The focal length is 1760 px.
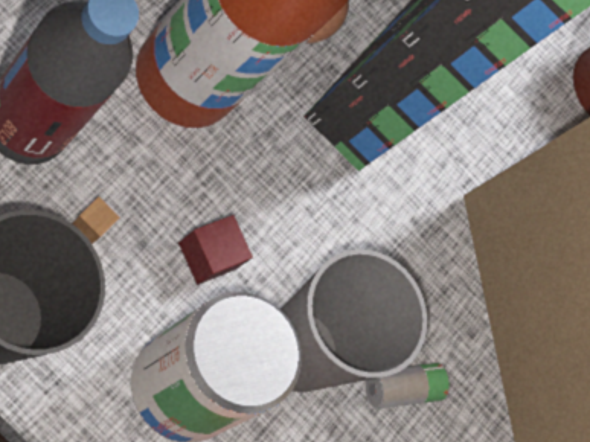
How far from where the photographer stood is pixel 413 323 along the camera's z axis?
1.106 m

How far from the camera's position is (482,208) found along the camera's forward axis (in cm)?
124.2

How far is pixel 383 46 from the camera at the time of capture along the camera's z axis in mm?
1138

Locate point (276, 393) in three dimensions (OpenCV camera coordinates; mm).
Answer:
(-11, 102, 1040)

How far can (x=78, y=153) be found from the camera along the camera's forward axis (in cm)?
115.4

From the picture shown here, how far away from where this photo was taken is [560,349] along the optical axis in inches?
45.93

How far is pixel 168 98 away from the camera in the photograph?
3.811 ft

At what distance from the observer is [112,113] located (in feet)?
3.845

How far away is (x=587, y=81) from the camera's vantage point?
1.315 m

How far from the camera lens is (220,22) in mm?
1062
